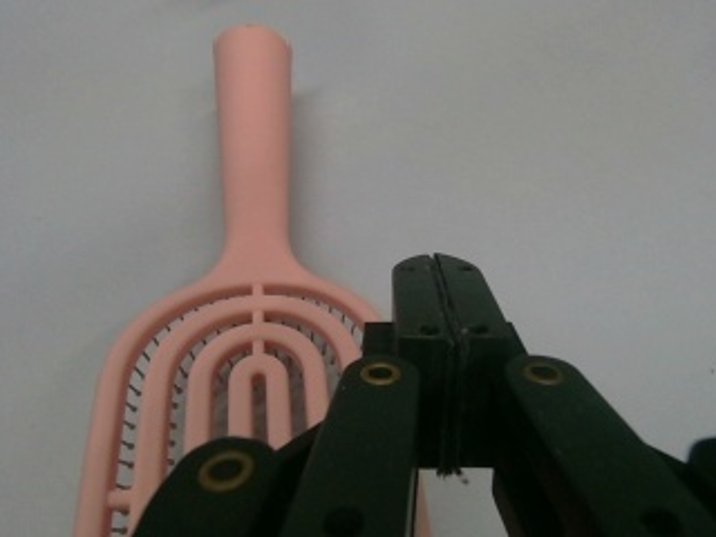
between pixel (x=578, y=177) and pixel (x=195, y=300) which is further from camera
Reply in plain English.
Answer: Of pixel (x=578, y=177) and pixel (x=195, y=300), the camera is farther from pixel (x=578, y=177).
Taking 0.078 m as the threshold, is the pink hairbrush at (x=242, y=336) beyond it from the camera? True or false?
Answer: True
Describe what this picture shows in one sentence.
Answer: A pink vented hairbrush lies on a plain whitish-grey surface, partly hidden by the closed black jaws of a gripper.
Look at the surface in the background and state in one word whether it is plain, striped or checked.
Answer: Plain
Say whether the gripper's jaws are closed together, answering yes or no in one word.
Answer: Yes
